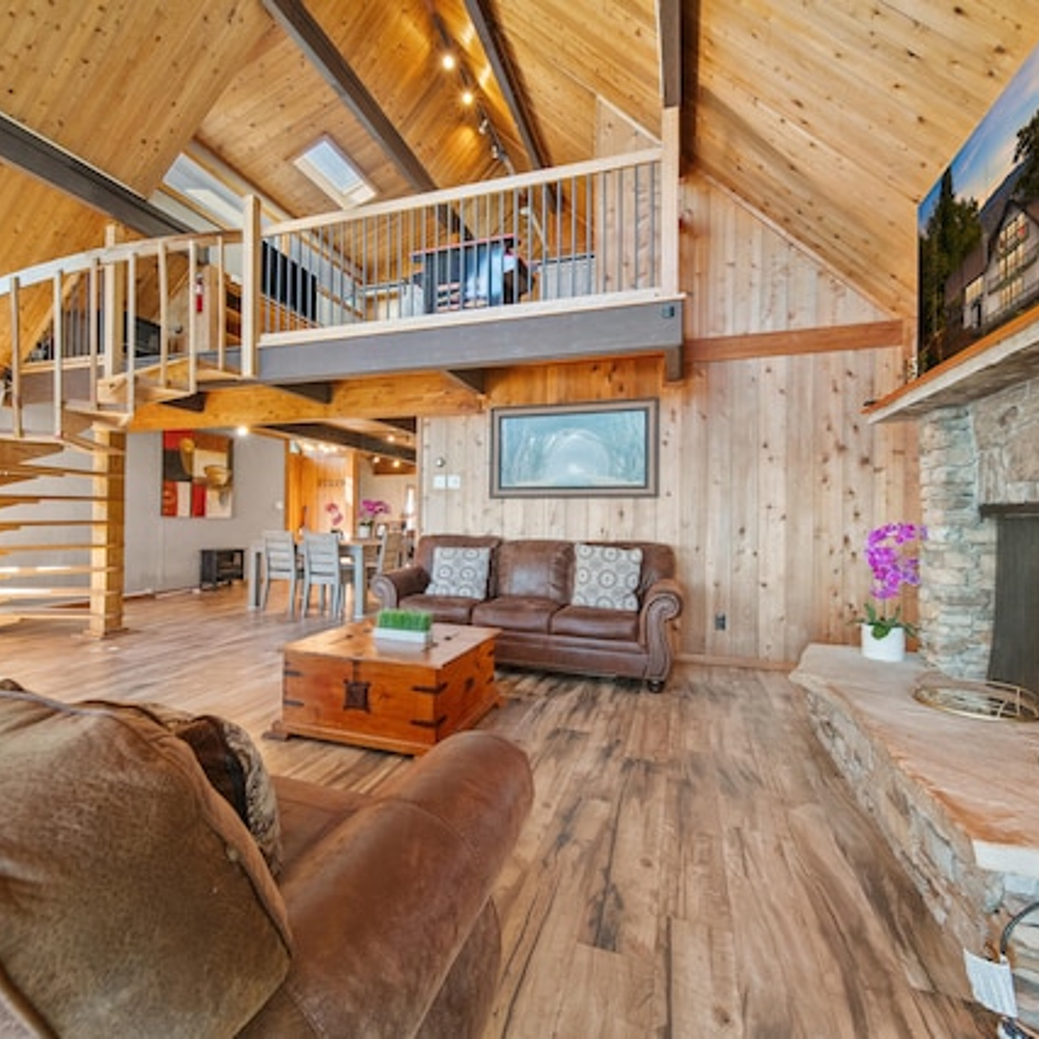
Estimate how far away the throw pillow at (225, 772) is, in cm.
69.7
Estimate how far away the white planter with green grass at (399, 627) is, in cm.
285.9
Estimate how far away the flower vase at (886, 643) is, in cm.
272.3
